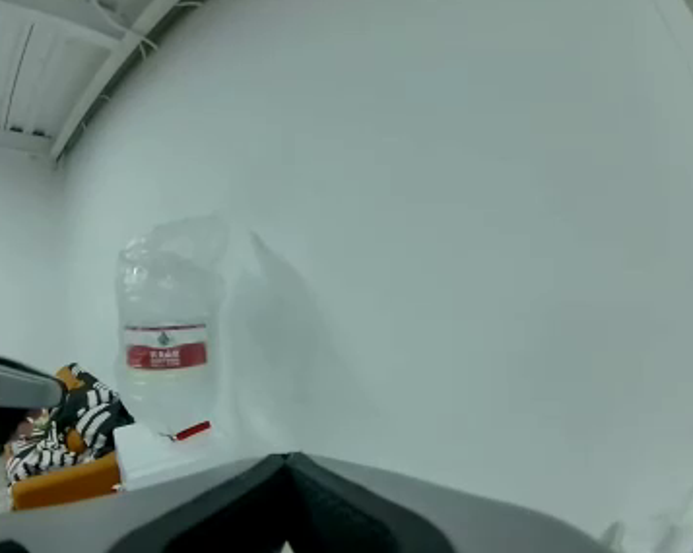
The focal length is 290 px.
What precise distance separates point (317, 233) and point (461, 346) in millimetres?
430

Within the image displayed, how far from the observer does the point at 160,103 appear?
1.177m

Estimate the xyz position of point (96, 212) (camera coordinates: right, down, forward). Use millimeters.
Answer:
(-1618, -485, 1518)

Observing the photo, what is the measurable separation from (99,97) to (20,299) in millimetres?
2022

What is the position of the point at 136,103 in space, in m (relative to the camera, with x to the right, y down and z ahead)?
(-1.128, -1.040, 1.317)

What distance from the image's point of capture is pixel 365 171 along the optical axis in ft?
2.325

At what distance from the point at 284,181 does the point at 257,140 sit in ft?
0.643

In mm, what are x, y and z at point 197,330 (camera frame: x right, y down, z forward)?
(-342, 122, 612)

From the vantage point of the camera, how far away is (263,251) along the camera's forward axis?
32.88 inches

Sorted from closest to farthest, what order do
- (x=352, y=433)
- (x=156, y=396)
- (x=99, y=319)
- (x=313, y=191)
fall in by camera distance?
(x=156, y=396) → (x=352, y=433) → (x=313, y=191) → (x=99, y=319)

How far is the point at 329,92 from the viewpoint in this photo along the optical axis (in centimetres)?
76.0

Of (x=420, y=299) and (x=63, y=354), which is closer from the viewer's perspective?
(x=420, y=299)

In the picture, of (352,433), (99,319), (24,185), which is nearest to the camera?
(352,433)

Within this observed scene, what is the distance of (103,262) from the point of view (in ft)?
4.658

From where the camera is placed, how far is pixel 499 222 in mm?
581

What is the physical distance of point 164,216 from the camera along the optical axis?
1.093 m

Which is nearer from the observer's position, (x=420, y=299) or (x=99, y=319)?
(x=420, y=299)

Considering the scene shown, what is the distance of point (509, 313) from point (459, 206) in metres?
0.234

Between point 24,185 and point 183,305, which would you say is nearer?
point 183,305

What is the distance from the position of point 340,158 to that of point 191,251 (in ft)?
1.419

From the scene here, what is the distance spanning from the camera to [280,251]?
80.7cm

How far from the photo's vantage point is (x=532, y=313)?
544 mm

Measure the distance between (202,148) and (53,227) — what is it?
261.2 cm
